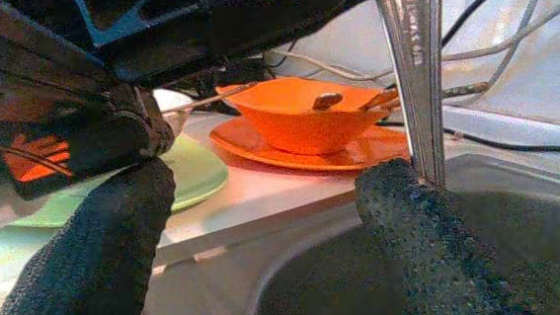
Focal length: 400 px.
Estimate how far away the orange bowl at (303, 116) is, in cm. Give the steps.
True size ≈ 13.1 cm
Opposite edges: (235, 106), (369, 126)
Size in pixels = √((369 − 235)² + (126 − 106)²) = 135 px
Distance from the camera = focal length × true size ÷ size in pixels = 400 × 13.1 ÷ 135 = 38.8 cm
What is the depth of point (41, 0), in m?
0.074
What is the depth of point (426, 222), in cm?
7.5
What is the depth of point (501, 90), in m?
0.452
